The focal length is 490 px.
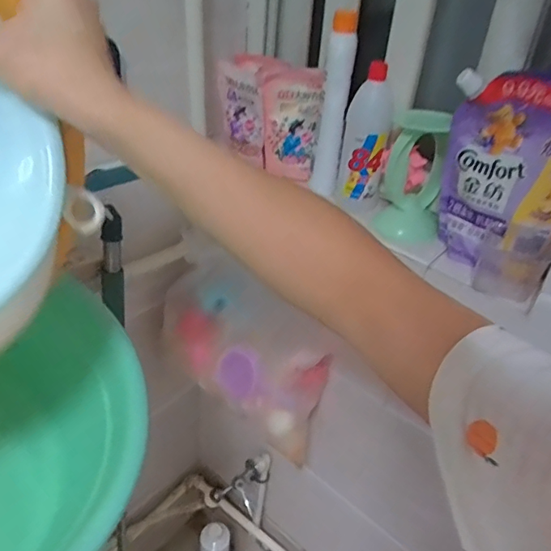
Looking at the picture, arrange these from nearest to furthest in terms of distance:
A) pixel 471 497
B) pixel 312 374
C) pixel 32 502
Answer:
1. pixel 471 497
2. pixel 32 502
3. pixel 312 374

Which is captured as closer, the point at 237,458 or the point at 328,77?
the point at 328,77

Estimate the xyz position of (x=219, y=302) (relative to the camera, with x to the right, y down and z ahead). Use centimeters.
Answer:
(-9.5, 4.6, 82.3)

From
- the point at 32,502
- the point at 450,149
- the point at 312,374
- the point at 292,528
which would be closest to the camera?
the point at 32,502

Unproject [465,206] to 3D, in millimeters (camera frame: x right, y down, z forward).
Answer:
(242, -88, 625)

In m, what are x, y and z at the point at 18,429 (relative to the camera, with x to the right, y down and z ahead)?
(-0.281, 0.169, 0.535)

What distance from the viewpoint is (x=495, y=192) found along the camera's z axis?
587 mm

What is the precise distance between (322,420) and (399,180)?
46.2cm

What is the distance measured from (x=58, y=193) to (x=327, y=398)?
0.64m

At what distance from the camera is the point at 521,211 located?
1.850 ft

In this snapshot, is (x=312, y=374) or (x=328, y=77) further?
(x=312, y=374)

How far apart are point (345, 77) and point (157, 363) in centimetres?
75.5

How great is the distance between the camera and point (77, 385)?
0.56m

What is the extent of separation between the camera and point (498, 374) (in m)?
0.26

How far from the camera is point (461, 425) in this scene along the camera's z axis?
0.26 m

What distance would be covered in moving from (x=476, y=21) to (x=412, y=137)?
15.5cm

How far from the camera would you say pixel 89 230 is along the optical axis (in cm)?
36.6

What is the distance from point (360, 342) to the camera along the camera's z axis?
1.089 ft

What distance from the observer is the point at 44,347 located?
1.831 feet

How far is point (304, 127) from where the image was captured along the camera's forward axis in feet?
2.53

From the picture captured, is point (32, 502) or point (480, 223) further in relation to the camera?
point (480, 223)

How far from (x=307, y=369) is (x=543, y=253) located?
1.324ft

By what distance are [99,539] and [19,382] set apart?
0.26 metres
